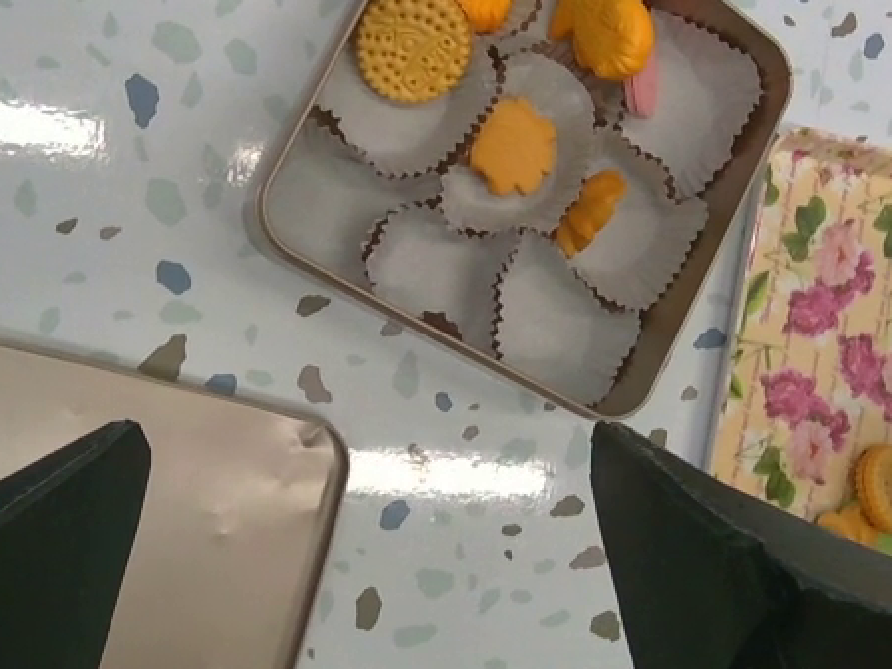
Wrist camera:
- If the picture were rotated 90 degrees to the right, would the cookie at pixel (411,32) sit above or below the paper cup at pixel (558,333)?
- above
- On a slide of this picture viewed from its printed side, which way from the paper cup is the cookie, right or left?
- left
